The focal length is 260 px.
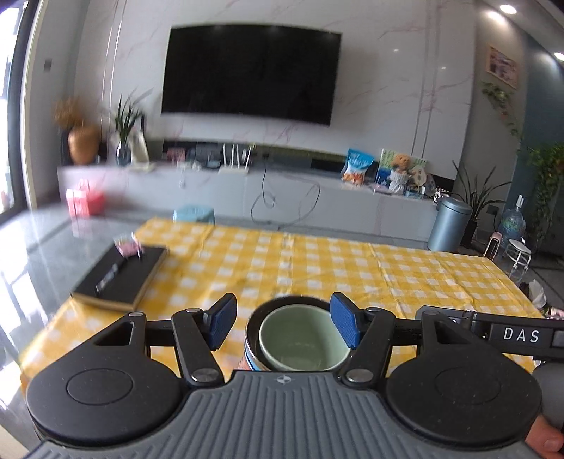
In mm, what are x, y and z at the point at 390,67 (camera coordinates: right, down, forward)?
(806, -1255, 1553)

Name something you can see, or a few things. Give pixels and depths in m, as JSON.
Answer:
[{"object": "pale green bowl", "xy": [300, 336], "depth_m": 0.301}, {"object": "black notebook", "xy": [122, 275], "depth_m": 0.445}, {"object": "blue stool", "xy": [193, 213], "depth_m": 1.472}]

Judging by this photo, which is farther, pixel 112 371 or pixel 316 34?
pixel 316 34

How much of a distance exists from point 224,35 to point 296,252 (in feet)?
5.53

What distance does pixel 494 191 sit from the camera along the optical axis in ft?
6.09

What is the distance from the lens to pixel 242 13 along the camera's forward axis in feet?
4.57

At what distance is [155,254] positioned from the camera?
53.1 centimetres

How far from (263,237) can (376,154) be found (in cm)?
150.7

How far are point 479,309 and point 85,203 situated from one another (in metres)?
2.23

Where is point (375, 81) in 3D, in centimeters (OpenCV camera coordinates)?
(68.5, -114.0, 160.8)

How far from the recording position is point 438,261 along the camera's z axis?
70.9 cm

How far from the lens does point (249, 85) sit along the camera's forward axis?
1.59 m

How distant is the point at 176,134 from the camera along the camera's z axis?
5.990ft

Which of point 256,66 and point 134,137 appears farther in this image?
point 134,137

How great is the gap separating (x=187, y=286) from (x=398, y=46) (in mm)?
2102

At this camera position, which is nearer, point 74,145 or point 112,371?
point 112,371

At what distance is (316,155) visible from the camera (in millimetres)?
1897

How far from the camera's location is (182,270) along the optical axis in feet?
1.75
